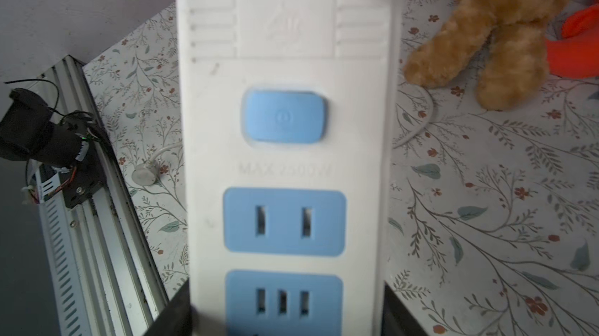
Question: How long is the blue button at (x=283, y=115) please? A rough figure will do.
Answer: 2 cm

